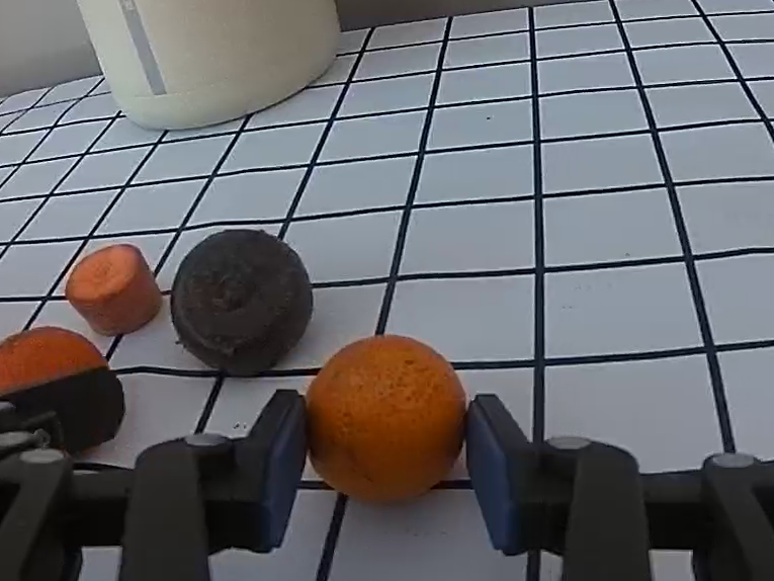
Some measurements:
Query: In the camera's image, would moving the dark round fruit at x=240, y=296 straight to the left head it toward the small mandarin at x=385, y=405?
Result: No.
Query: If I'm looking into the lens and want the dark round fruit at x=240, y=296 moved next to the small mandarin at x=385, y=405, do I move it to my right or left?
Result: Left.
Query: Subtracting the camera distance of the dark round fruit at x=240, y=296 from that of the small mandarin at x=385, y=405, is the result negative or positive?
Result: Negative.
